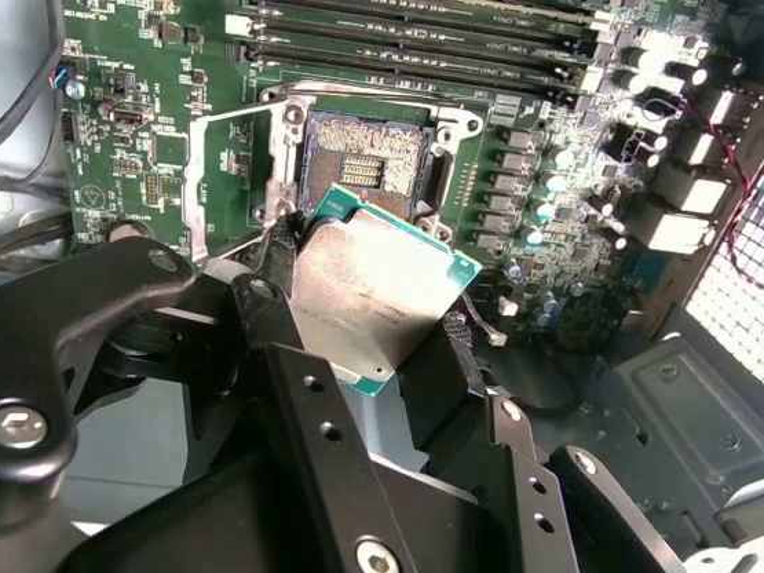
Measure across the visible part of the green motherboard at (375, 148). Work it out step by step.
Real size ≈ 27.9 cm
Edge pixels: (68, 148), (664, 148)
Apparent size = 664 - 68 = 596 px
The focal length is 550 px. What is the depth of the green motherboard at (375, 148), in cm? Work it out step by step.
Depth = focal length · real size / apparent size = 550 · 27.9 / 596 = 25.7 cm
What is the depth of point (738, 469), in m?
0.201
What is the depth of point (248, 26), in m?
0.217
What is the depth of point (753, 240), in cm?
22.8
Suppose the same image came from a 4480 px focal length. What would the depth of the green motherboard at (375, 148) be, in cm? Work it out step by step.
Depth = focal length · real size / apparent size = 4480 · 27.9 / 596 = 209.7 cm
